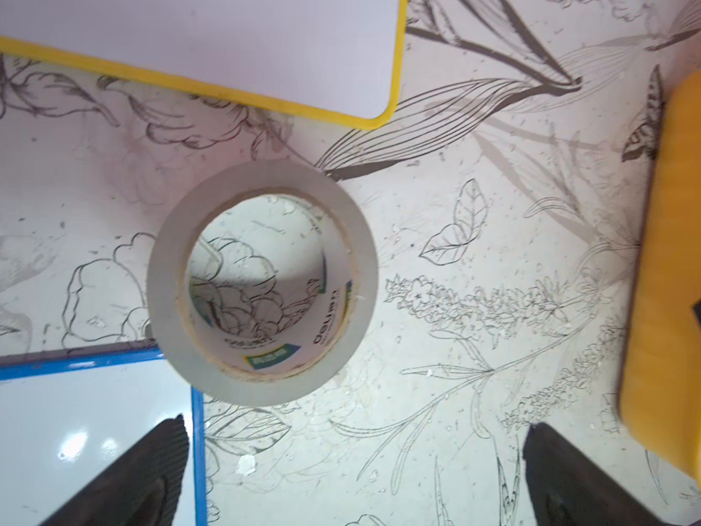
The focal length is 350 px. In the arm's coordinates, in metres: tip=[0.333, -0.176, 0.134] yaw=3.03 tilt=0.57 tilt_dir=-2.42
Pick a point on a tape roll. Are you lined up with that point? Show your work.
Tape roll: pixel (267, 369)
Where the gripper would land: (274, 321)
Offset right in the image ≈ -0.011 m
Offset up in the image ≈ -0.010 m
Image right, in the arm's axes = (cos(yaw), sin(yaw)) = (cos(3.03), sin(3.03)) = (-0.994, 0.111)
Image up, in the arm's axes = (-sin(yaw), cos(yaw)) = (-0.111, -0.994)
Move = offset right × image right + offset up × image up = -0.011 × (-0.994, 0.111) + (-0.010) × (-0.111, -0.994) = (0.012, 0.009) m
Target = tip + move = (0.333, -0.176) + (0.012, 0.009) = (0.345, -0.167) m
Length of the move = √(0.012² + 0.009²) = 0.015 m
Lined up (within 0.02 m)? 0.015 < 0.02, so yes
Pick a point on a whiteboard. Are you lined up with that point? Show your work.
Whiteboard: pixel (267, 14)
Where the gripper would land: (274, 321)
Offset right in the image ≈ -0.002 m
Offset up in the image ≈ 0.160 m
Image right, in the arm's axes = (cos(yaw), sin(yaw)) = (cos(3.03), sin(3.03)) = (-0.994, 0.111)
Image up, in the arm's axes = (-sin(yaw), cos(yaw)) = (-0.111, -0.994)
Move = offset right × image right + offset up × image up = -0.002 × (-0.994, 0.111) + 0.160 × (-0.111, -0.994) = (-0.016, -0.159) m
Target = tip + move = (0.333, -0.176) + (-0.016, -0.159) = (0.317, -0.335) m
Length of the move = √((-0.016)² + (-0.159)²) = 0.160 m
Lined up (within 0.02 m)? 0.160 ≥ 0.02, so no
